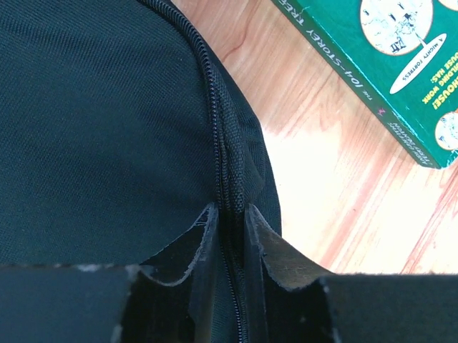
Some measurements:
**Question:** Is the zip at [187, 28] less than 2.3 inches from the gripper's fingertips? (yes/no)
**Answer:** No

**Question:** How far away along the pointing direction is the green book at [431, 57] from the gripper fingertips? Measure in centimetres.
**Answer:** Approx. 8.8 centimetres.

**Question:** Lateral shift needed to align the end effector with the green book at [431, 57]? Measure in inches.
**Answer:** 4.6 inches to the right, more or less.

